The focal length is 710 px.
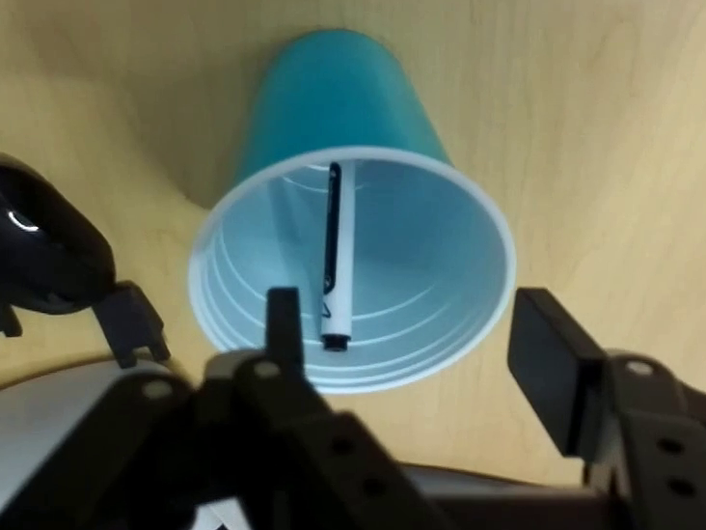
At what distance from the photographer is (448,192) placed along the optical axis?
0.235 m

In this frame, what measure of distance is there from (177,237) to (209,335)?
133mm

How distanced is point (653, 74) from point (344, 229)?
14.7 centimetres

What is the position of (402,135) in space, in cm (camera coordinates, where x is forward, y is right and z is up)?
(19.9, 1.3, 3.6)

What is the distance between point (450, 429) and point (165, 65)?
28.3 centimetres

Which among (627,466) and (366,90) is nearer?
(627,466)

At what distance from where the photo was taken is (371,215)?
28.1 centimetres

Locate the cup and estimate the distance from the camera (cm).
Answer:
[410, 236], 26.4 cm

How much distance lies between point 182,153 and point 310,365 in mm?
122

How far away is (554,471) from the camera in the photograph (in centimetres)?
48.6

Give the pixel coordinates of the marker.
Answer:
[342, 262]

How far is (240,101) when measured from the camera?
0.974 feet

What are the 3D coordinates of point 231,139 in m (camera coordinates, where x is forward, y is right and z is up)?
(0.308, -0.054, 0.056)

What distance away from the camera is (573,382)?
5.43 inches

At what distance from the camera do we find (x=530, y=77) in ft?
0.987

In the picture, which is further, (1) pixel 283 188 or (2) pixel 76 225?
(2) pixel 76 225

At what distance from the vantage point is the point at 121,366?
0.373 meters

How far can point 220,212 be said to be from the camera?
19.7cm

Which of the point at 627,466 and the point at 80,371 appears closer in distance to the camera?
the point at 627,466
